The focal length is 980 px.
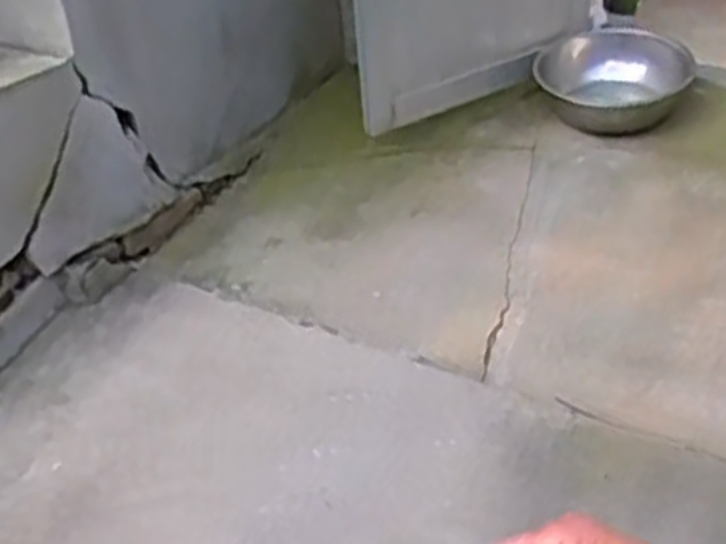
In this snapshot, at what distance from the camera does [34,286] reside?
1.673 meters

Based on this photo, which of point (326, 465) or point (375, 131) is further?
point (375, 131)

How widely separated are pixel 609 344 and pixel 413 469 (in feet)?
1.289

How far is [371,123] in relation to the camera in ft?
5.987

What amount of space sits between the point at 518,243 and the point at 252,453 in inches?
23.88

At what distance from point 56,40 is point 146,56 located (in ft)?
0.533

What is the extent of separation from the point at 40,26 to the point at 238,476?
74.1cm

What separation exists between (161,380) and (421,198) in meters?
0.576

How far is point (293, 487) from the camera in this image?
1.426 m

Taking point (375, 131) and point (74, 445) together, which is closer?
point (74, 445)

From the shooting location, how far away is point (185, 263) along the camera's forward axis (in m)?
1.779

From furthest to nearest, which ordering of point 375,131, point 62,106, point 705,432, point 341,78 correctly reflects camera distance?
1. point 341,78
2. point 375,131
3. point 62,106
4. point 705,432

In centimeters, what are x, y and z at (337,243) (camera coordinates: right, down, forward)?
(-4.2, -4.7, 182.3)

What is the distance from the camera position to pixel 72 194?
1685 millimetres

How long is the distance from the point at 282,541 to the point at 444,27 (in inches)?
38.37

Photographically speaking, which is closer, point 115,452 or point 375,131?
point 115,452

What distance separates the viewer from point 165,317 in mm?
1680

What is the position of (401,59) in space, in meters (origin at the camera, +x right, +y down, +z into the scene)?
(0.075, -0.372, 1.803)

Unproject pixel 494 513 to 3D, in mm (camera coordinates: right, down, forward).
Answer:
(190, 352, 1387)

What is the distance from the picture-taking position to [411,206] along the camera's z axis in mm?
1835

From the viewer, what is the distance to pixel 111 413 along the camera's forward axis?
62.24 inches

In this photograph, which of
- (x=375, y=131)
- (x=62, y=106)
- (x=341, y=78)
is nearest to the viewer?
(x=62, y=106)

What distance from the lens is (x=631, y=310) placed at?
159.0 cm
